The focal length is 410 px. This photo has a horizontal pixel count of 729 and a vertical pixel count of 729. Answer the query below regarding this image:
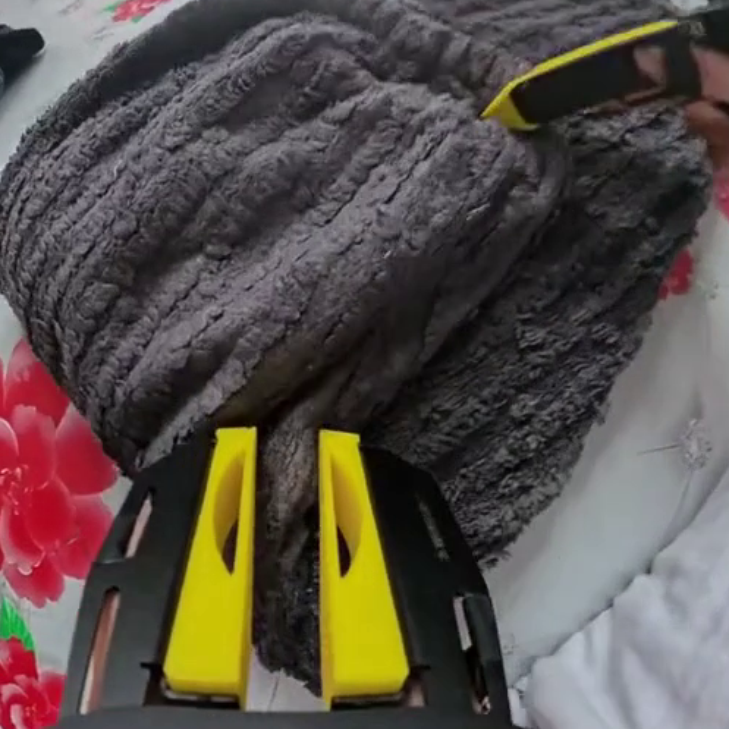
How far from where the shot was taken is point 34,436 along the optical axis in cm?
23.4

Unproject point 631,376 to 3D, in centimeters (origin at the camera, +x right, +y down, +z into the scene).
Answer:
(18.1, 0.2, 25.3)

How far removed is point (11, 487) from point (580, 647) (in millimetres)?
414

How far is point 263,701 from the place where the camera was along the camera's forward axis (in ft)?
0.65

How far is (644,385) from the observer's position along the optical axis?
0.25 metres

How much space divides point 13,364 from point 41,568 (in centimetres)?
16.0

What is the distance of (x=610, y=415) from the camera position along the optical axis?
0.24m

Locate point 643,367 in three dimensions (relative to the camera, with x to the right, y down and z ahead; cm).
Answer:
(19.1, -0.5, 25.3)

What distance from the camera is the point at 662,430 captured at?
0.794ft

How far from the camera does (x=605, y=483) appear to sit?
233mm

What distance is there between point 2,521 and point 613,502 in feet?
1.45

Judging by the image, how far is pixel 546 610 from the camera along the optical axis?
216 millimetres

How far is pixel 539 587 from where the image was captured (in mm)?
219

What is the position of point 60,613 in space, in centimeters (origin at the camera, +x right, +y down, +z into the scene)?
(-22.0, 17.8, 21.0)

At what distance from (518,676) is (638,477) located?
14.9 centimetres

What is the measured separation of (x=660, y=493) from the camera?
23.2 cm
